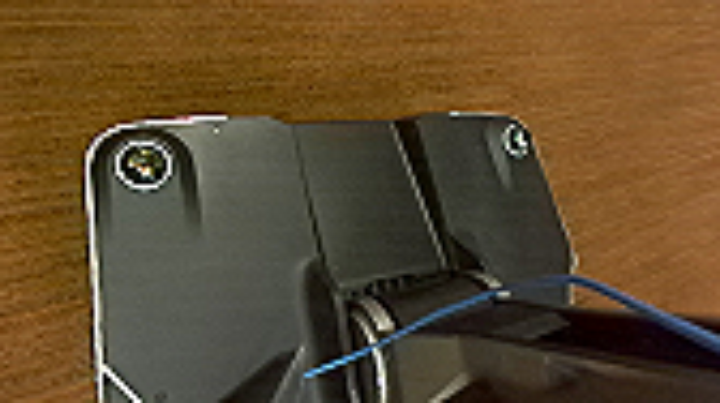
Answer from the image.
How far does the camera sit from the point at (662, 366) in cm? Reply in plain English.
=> Somewhere near 19.1 centimetres.
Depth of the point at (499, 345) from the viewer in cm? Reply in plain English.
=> 27.0 centimetres or so.
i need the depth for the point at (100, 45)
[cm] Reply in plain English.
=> It's 62.7 centimetres away.
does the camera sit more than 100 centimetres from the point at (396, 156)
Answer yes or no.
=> no
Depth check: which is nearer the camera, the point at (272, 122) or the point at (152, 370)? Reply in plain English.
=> That would be the point at (152, 370).
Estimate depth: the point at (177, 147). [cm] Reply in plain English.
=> It's about 43.8 centimetres away.
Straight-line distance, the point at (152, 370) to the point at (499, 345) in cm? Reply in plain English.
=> Just about 32.3 centimetres.
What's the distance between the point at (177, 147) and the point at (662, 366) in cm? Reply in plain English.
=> Around 45.3 centimetres.
